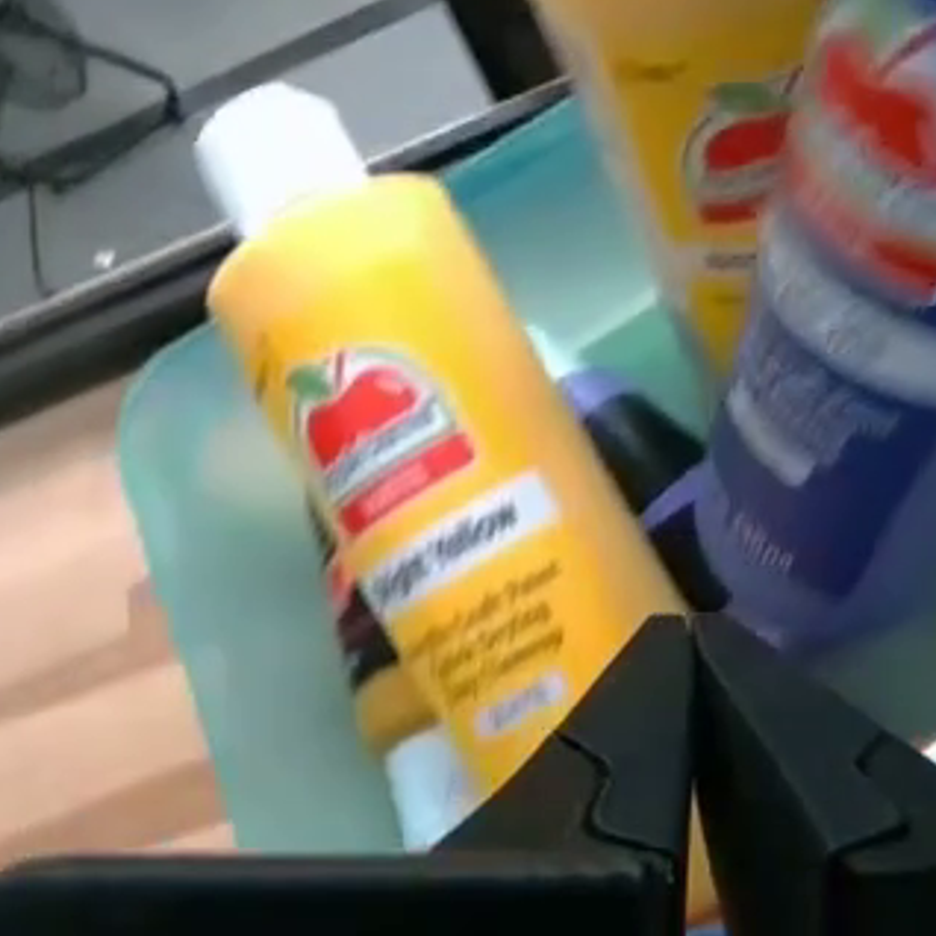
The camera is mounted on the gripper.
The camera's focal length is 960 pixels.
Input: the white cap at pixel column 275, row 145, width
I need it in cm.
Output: 2.7 centimetres
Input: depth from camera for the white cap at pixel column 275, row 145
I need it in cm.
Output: 17.2 centimetres
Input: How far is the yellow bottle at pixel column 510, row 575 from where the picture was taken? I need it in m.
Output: 0.154 metres
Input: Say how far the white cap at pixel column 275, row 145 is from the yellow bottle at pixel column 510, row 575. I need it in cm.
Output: 9.0 centimetres
